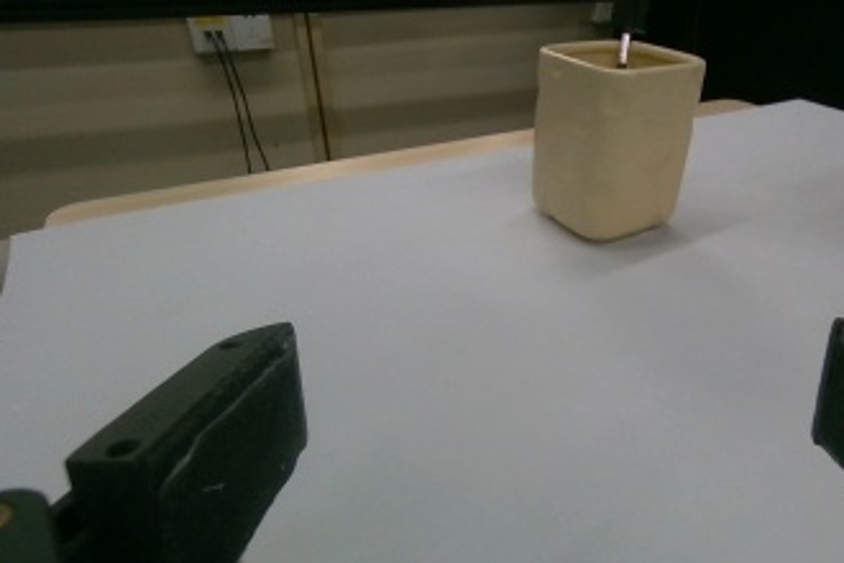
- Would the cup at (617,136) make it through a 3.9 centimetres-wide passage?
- no
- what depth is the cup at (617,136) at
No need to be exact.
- 13 inches
